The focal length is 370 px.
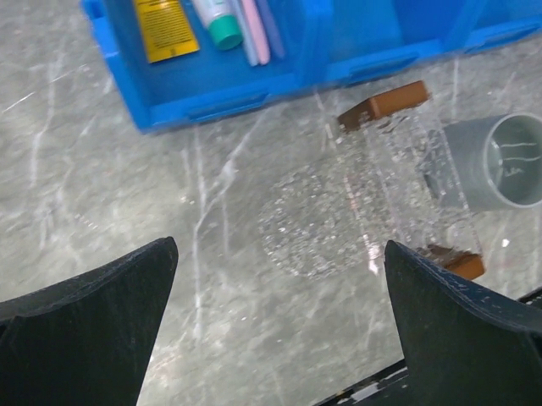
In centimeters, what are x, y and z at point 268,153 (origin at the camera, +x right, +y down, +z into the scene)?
(-0.1, -5.0, 37.1)

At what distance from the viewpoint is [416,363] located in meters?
0.11

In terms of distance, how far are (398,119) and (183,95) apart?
20.9 centimetres

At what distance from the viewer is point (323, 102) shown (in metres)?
0.38

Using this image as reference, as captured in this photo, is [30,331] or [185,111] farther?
[185,111]

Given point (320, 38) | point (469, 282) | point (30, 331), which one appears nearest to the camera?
point (30, 331)

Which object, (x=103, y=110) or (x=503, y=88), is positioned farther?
(x=503, y=88)

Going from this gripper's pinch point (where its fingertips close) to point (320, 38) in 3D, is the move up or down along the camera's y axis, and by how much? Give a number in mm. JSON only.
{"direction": "up", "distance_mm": 147}

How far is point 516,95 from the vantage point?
0.43m

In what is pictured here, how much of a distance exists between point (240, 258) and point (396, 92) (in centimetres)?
21.3

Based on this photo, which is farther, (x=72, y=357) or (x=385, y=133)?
(x=385, y=133)

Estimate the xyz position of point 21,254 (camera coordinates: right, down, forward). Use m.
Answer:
(-0.218, 0.045, 0.332)

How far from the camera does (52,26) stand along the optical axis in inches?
13.20

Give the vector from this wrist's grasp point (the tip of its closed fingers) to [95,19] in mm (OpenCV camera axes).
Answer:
(-115, -136, 89)

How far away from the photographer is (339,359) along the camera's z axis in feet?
1.27

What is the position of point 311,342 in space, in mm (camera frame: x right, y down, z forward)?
(43, 146, 380)

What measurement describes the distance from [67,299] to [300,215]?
0.988ft

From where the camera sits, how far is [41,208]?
1.096 feet

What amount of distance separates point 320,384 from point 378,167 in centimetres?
24.1

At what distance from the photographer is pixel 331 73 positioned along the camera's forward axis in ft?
1.07

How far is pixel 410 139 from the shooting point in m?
0.38

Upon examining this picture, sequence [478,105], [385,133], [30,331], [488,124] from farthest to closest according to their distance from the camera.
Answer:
1. [478,105]
2. [385,133]
3. [488,124]
4. [30,331]

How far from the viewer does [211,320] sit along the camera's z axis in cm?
36.2

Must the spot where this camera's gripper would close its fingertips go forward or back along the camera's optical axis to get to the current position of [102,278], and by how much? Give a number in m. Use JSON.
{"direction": "back", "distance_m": 0.048}

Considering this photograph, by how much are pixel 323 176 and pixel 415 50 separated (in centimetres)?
15.0

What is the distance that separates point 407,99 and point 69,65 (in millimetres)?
304

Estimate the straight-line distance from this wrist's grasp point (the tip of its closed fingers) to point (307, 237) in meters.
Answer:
0.23
